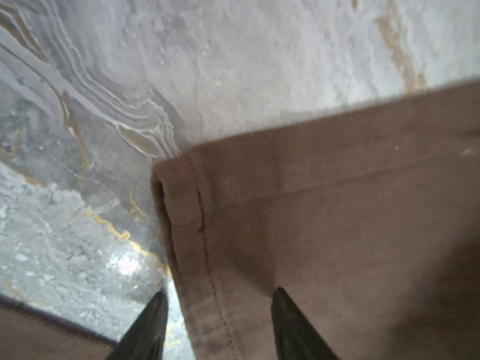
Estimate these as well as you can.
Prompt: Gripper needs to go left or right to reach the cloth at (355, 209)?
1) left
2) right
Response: 2

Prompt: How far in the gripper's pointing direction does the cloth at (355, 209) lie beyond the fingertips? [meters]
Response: 0.018 meters.

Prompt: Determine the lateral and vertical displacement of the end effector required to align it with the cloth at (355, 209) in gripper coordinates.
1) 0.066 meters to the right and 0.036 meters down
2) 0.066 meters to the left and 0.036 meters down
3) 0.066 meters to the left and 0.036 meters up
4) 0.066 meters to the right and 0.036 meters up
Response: 4

